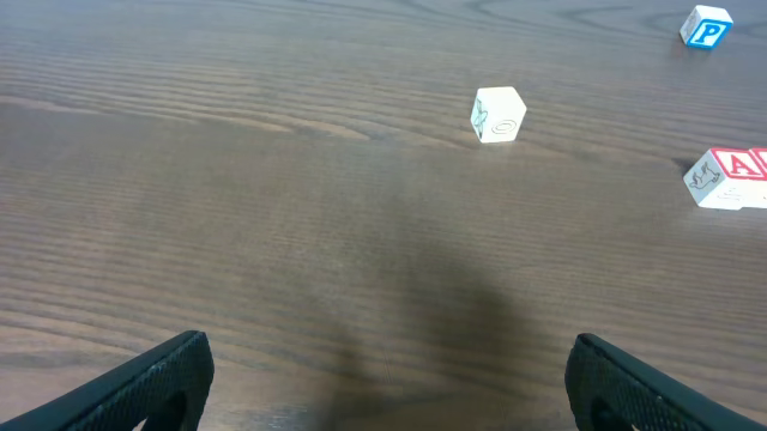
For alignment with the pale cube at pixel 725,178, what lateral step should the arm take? 8.8 in right
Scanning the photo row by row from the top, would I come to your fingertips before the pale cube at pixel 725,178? no
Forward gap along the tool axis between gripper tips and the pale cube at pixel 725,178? 6.7 in
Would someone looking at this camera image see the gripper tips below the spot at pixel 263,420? no
